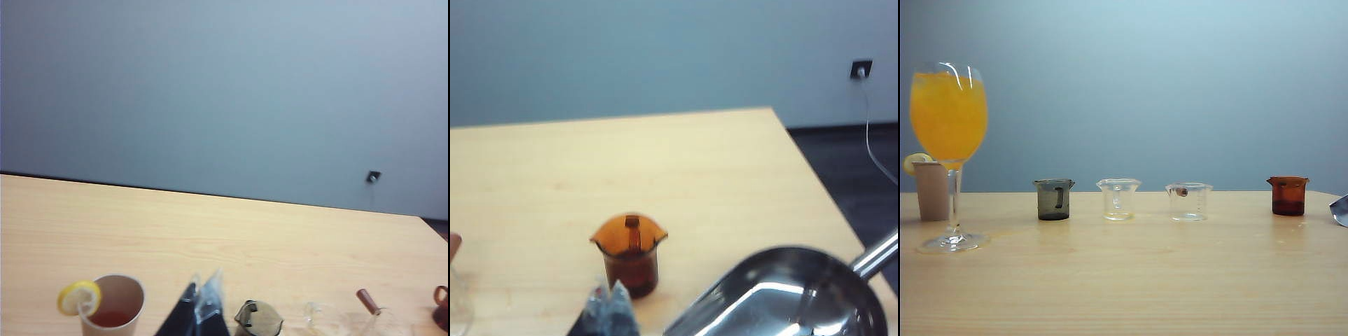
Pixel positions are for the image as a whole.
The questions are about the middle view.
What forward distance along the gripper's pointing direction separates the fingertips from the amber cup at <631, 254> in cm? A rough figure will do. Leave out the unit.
18

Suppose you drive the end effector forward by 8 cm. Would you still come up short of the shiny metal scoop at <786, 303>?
Yes.

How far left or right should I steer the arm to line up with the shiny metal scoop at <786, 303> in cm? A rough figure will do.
12 to the right

